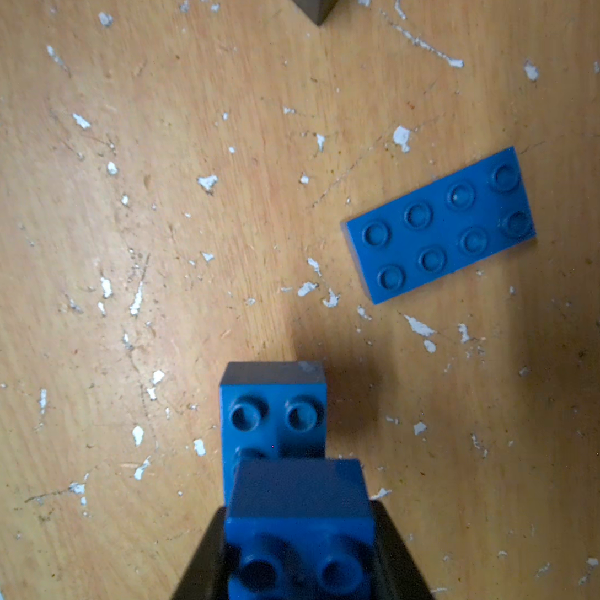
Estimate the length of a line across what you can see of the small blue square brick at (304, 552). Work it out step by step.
Actual size ≈ 2.6 cm
Opposite edges: (238, 553), (371, 552)
Apparent size = √((371 - 238)² + (553 - 552)²) = 133 px
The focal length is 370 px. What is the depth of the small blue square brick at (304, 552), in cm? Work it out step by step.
Depth = focal length × actual size / apparent size = 370 × 2.6 / 133 = 7.2 cm
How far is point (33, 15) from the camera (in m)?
0.14
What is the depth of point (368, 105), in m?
0.14
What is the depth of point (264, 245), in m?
0.15
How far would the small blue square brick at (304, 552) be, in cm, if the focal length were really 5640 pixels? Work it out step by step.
Depth = focal length × actual size / apparent size = 5640 × 2.6 / 133 = 110.3 cm
